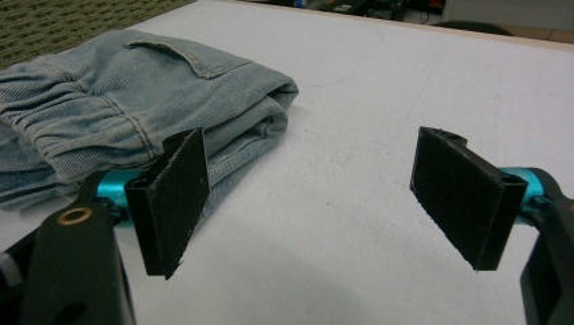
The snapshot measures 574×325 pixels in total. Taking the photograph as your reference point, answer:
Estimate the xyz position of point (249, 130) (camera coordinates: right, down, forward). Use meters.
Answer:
(-0.027, -0.023, 0.217)

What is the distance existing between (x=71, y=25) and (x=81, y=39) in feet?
0.07

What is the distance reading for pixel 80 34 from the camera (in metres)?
0.40

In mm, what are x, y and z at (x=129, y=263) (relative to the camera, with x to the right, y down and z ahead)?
(-85, 55, 157)

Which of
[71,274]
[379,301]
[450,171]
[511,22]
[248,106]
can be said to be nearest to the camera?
[71,274]

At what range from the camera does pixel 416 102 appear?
0.846 ft

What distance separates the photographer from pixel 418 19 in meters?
2.14

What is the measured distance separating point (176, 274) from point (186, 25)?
0.41 meters

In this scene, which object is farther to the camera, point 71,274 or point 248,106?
point 248,106

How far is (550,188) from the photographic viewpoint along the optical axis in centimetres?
7.8

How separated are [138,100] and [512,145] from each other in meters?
0.26

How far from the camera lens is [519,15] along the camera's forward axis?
1.41 m

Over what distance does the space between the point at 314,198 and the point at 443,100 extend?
0.524 ft

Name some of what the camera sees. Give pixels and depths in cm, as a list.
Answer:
- denim (136, 102): 18.9 cm

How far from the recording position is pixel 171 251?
8.0cm

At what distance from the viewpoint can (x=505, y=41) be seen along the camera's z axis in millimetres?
348

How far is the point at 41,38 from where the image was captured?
1.199 feet

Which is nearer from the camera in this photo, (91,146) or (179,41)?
(91,146)
